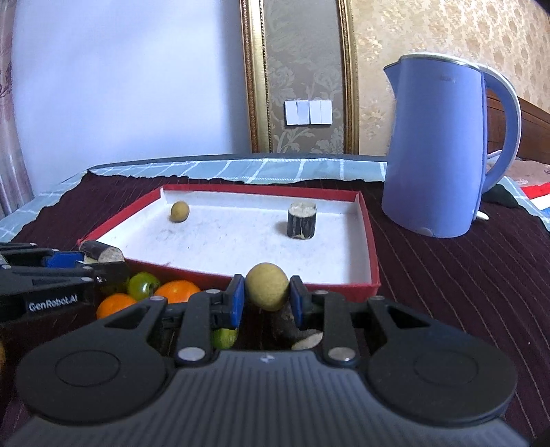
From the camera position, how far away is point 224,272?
25.3 centimetres

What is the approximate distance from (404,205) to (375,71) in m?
0.834

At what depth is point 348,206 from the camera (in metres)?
0.342

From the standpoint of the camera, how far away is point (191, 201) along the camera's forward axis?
1.316 feet

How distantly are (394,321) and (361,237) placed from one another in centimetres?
22.3

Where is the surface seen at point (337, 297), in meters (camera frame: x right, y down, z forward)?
(0.027, 0.030, 0.092)

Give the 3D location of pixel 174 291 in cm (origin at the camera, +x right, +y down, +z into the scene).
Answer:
(-7.6, 5.9, 19.2)

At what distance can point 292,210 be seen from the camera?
297 millimetres

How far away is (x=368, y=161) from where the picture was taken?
0.580 meters

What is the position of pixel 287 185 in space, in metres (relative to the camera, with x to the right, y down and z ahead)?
(0.034, -0.060, 0.450)

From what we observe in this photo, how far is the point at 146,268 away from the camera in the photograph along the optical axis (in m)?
0.219

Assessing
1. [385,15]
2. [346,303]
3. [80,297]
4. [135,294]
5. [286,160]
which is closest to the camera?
[346,303]

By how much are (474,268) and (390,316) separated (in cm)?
24.0

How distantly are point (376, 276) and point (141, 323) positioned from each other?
17.2 centimetres

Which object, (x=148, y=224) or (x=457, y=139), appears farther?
(x=148, y=224)

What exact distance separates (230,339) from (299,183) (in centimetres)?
32.1

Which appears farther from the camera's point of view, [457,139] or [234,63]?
[234,63]

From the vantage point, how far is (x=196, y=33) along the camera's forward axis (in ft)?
2.559

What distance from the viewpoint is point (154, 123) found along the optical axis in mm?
941

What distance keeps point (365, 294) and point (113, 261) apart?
0.203 meters

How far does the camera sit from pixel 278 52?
0.769m

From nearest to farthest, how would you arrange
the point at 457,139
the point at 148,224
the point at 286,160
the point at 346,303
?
1. the point at 346,303
2. the point at 457,139
3. the point at 148,224
4. the point at 286,160

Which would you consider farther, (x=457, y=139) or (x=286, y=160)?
(x=286, y=160)
